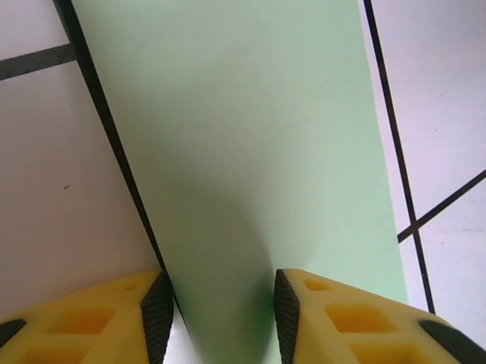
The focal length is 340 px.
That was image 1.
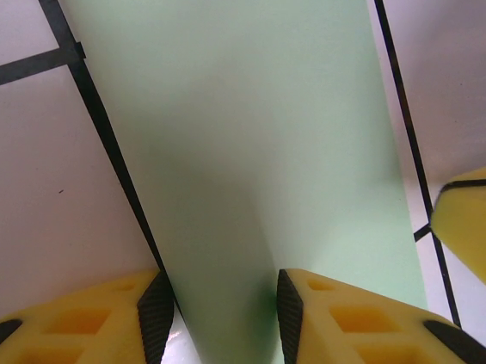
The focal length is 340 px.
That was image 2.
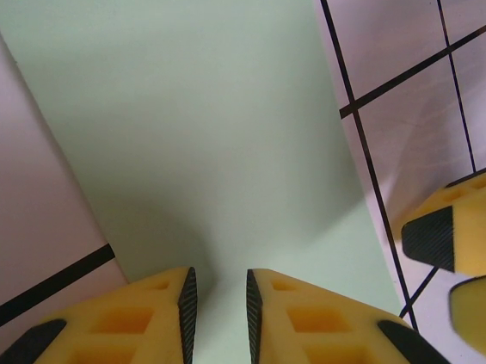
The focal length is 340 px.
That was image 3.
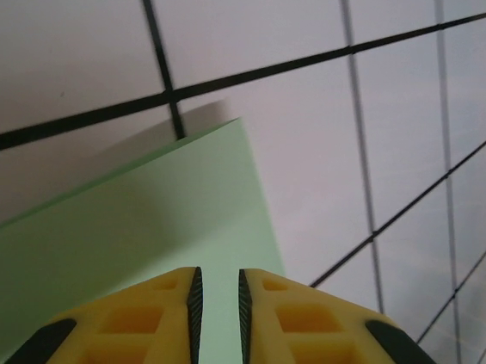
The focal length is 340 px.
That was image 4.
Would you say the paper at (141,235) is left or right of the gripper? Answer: left
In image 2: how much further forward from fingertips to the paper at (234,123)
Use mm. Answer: 21
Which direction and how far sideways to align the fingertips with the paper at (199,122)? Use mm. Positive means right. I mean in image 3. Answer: -6
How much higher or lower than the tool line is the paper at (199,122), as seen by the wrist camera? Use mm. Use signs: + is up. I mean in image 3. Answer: +38
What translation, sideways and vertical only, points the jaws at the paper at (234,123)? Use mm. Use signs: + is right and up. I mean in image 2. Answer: [+4, +39]
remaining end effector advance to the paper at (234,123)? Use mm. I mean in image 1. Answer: 23
